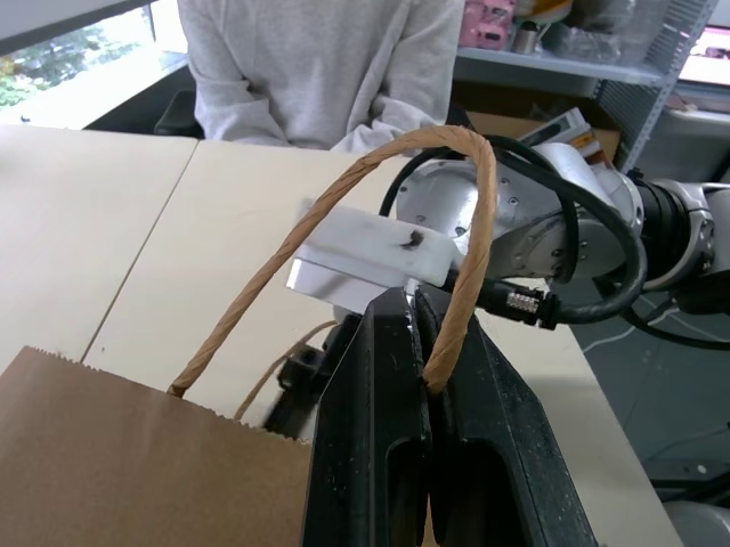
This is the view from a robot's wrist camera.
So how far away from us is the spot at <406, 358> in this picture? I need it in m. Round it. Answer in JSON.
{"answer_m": 0.07}

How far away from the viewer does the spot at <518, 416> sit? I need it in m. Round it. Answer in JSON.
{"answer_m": 0.06}

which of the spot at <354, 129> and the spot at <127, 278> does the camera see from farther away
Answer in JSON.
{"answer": "spot at <354, 129>"}

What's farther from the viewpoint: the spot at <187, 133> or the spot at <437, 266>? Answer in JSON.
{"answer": "spot at <187, 133>"}

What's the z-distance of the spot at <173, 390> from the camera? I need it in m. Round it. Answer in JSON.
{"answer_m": 0.13}

